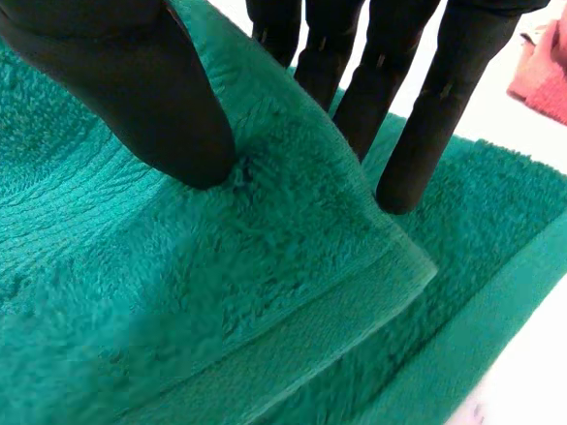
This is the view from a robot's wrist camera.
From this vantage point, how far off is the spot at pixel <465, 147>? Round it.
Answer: approx. 19 centimeters
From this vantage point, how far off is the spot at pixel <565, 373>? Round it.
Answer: approx. 13 centimeters
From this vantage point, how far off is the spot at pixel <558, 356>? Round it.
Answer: approx. 13 centimeters
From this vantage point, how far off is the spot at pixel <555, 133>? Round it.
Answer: approx. 23 centimeters
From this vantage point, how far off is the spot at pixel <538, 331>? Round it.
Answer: approx. 13 centimeters
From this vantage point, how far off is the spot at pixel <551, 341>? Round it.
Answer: approx. 13 centimeters
